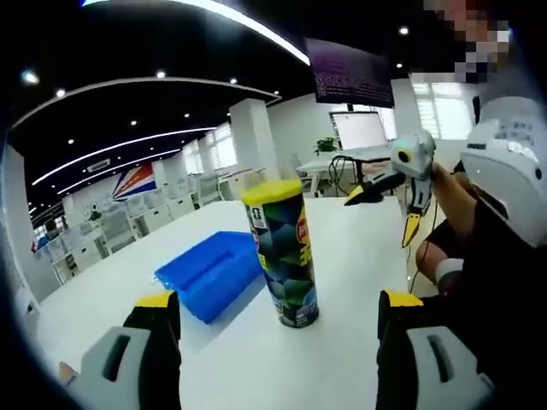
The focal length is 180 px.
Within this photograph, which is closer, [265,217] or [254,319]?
[265,217]

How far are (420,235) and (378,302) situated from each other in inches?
73.17

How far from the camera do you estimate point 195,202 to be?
2.608 m

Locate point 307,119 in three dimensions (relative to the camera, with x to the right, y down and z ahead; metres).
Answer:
(0.741, -2.431, 4.437)

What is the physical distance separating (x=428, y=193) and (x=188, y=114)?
509.9 cm

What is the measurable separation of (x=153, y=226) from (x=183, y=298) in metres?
2.266

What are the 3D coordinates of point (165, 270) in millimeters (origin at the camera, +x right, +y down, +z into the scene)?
(-260, 140, 332)

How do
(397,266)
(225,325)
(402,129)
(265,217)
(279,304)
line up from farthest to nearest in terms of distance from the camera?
(402,129), (397,266), (225,325), (279,304), (265,217)

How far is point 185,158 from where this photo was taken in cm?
590.6

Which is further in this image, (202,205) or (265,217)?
(202,205)

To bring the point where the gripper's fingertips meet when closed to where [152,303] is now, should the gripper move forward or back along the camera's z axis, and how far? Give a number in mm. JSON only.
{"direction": "back", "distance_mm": 51}

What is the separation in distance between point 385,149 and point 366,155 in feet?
0.594

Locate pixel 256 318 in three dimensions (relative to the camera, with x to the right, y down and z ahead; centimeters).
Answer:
(-4.0, 18.7, 26.5)

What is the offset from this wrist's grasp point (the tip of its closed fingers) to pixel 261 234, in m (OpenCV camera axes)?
(-0.017, -0.024, 0.060)

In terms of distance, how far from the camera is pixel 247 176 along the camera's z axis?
344.0cm

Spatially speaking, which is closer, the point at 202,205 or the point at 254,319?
the point at 254,319

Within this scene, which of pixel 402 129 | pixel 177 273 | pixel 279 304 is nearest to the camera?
pixel 279 304

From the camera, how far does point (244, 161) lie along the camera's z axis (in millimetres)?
4571

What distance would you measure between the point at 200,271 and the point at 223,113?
5436 mm

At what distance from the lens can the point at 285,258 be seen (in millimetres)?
189

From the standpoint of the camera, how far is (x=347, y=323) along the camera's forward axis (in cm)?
21.6

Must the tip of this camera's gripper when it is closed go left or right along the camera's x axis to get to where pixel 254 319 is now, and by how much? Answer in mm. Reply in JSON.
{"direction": "left", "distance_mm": 41}

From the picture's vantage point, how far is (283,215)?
17.6cm

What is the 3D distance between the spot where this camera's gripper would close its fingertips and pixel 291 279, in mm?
84

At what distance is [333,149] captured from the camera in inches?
107.71

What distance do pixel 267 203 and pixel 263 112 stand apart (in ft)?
15.797

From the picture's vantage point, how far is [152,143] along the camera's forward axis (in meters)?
4.659
